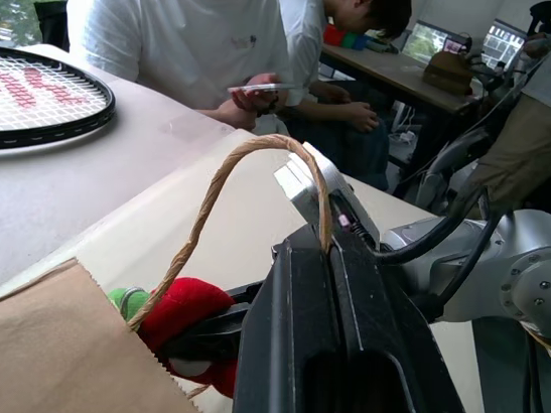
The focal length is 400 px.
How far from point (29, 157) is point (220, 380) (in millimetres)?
365

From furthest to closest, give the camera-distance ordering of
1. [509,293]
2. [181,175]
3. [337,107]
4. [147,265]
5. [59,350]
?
[337,107] > [181,175] > [147,265] > [509,293] > [59,350]

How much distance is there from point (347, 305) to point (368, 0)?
3.721ft

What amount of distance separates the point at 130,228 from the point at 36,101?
9.52 inches

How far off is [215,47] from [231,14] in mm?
76

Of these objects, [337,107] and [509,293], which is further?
[337,107]

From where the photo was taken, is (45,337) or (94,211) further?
(94,211)

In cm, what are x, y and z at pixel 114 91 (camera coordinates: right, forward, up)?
(-26.8, 67.6, 19.2)

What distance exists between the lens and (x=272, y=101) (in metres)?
0.876

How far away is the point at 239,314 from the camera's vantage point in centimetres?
17.5

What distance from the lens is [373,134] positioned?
115.5 centimetres

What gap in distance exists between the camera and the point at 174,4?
30.69 inches

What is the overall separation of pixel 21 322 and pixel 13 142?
337 mm

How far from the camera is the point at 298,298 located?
6.7 centimetres

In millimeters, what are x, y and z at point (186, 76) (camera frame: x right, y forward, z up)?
(-180, 829, 267)

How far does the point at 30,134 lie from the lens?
42.2 centimetres

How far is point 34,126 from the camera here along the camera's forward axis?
1.466ft

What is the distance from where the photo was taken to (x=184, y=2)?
785mm

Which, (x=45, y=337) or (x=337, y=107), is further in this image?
(x=337, y=107)

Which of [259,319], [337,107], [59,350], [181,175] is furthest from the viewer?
[337,107]

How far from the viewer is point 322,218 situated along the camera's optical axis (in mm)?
89

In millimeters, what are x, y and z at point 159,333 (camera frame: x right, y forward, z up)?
(-48, 164, -53)

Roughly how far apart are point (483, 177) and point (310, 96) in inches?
25.40
